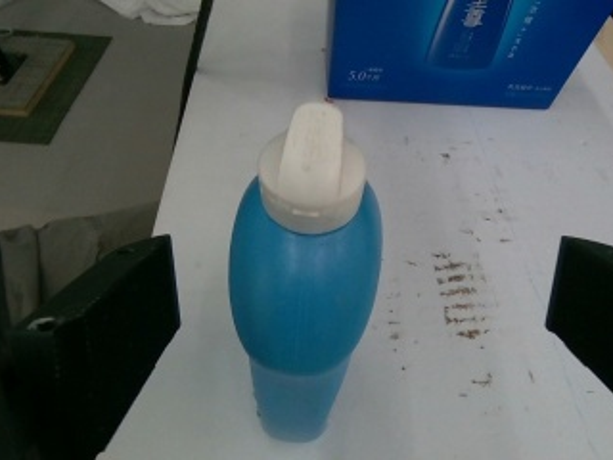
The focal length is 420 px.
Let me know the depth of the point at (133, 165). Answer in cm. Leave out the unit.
126.1
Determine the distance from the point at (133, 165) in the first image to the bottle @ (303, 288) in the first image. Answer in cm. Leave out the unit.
126.3
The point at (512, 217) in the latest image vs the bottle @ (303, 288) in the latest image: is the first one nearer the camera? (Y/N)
N
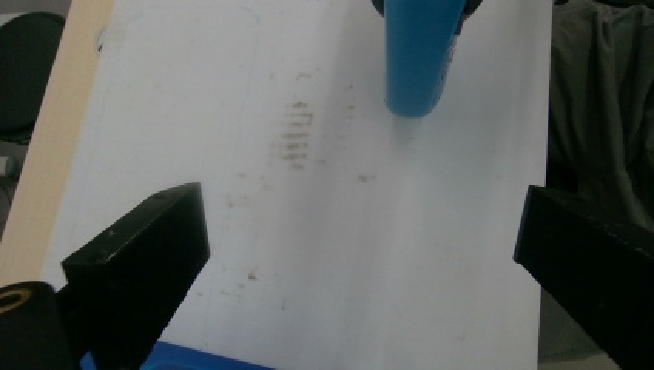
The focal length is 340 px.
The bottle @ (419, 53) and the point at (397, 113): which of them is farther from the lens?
point at (397, 113)
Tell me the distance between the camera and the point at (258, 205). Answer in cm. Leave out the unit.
33.6
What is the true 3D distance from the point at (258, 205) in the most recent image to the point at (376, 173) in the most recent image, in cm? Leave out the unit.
12.1
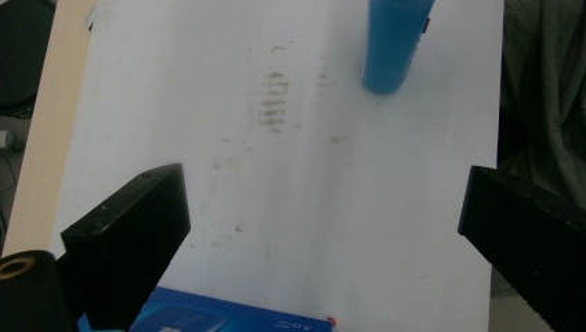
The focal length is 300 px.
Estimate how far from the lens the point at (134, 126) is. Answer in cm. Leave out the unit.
37.0
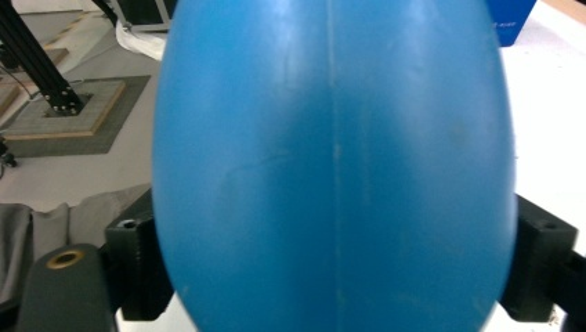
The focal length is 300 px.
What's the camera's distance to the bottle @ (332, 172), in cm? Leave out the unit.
4.0
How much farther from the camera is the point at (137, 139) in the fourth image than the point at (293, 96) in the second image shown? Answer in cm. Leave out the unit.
94.5
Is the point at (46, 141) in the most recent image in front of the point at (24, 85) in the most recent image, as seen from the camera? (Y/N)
Y
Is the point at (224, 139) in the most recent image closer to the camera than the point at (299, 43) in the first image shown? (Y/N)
Y
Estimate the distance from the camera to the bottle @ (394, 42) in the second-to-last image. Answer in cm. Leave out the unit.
22.4
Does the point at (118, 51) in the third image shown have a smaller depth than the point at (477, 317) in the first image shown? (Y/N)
N
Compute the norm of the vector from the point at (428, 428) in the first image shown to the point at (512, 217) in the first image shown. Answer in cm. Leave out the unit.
19.7
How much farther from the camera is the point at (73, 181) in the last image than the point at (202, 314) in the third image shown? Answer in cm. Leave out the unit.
87.0
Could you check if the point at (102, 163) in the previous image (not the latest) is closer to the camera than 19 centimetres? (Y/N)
N
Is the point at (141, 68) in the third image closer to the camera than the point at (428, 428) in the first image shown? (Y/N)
N
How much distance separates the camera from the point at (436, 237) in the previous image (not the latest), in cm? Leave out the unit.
29.7
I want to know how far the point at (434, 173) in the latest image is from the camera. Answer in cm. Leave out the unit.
4.1
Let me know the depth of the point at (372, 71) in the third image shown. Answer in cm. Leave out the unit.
28.4
